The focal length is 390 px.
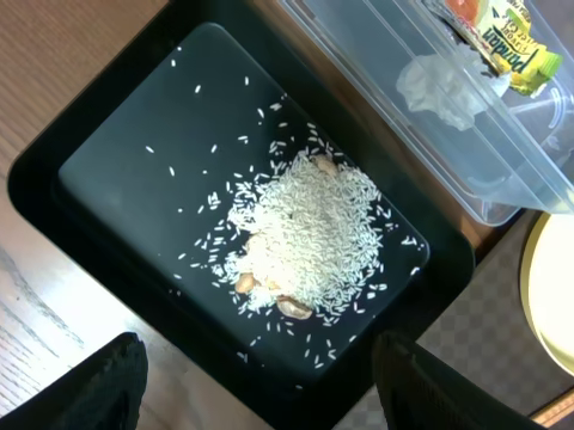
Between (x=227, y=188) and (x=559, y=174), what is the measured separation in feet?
0.644

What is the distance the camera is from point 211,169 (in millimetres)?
276

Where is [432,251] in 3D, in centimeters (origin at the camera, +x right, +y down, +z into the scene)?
(11.4, 2.9, 31.6)

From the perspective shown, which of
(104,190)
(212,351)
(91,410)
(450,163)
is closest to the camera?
(91,410)

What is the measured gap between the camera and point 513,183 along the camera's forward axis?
259mm

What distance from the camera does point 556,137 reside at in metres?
0.328

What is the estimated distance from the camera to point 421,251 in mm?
317

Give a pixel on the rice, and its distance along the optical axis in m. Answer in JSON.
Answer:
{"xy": [307, 233], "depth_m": 0.294}

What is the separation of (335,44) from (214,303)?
0.684 ft

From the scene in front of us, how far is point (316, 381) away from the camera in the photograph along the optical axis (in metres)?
0.310

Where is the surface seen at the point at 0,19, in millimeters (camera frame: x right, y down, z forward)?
(-190, -130, 241)

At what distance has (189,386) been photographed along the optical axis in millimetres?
293

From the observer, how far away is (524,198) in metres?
0.265

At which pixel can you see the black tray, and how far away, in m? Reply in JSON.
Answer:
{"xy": [40, 192], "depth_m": 0.244}

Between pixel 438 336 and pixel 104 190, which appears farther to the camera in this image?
pixel 438 336

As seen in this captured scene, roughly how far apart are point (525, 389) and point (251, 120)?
1.064 ft

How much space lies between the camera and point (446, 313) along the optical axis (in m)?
0.323

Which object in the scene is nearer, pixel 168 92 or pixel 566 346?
pixel 168 92

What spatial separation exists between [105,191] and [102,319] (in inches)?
3.69
